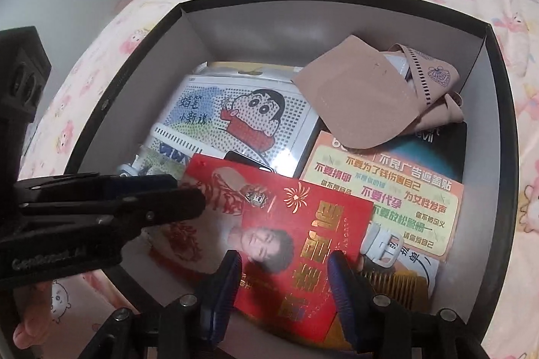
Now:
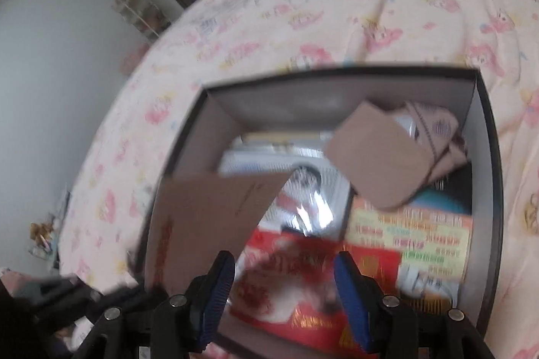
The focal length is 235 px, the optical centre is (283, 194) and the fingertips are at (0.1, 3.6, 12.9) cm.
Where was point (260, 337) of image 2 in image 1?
[178, 289]
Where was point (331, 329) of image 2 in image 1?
[269, 292]
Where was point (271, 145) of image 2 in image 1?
[236, 72]
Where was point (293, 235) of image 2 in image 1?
[239, 165]
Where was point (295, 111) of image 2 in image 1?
[272, 40]
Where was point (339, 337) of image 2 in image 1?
[278, 306]
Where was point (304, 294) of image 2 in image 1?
[241, 240]
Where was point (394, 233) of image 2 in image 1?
[365, 182]
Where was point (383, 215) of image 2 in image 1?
[354, 158]
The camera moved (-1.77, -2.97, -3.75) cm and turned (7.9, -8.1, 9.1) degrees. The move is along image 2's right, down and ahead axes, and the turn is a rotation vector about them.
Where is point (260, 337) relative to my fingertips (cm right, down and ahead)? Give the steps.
In image 1: (178, 289)
Lens distortion: too large to triangulate
Depth by eye: about 16.3 cm
Right of the camera: about -1.9 cm
Down from the camera: about 11.5 cm
Offset = (right, down, depth) - fingertips = (-1.9, 11.5, 16.3) - (0.1, 3.6, 12.9) = (-2.0, 7.9, 3.4) cm
Between the fingers? no
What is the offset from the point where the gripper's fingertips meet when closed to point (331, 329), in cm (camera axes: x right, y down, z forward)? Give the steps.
In image 1: (269, 292)
Lens distortion: too large to triangulate
Depth by eye: about 15.4 cm
Right of the camera: about 3.7 cm
Down from the camera: about 10.2 cm
Offset = (right, down, depth) - fingertips = (3.7, 10.2, 15.4) - (0.1, 3.6, 12.9) = (3.6, 6.6, 2.5) cm
Between the fingers? no
